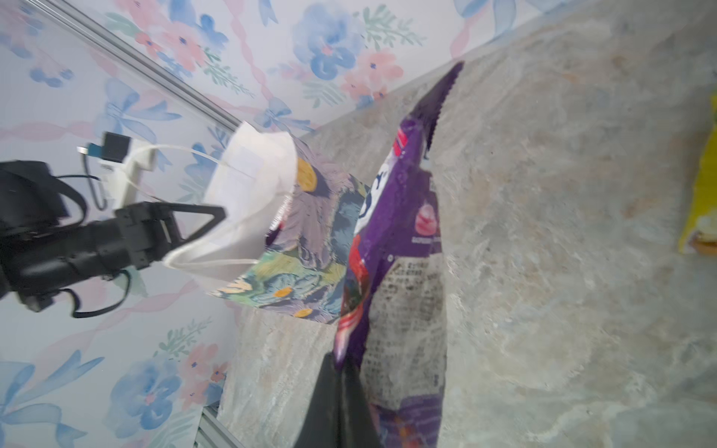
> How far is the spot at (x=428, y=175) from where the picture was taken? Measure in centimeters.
about 8.9 centimeters
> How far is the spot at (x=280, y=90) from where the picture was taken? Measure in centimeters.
about 63.6 centimeters
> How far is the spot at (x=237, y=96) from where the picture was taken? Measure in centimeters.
about 67.9 centimeters
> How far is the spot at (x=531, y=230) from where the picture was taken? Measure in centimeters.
about 30.9 centimeters
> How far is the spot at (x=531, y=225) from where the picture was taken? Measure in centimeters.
about 31.1 centimeters
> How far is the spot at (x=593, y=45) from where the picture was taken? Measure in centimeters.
about 32.7 centimeters
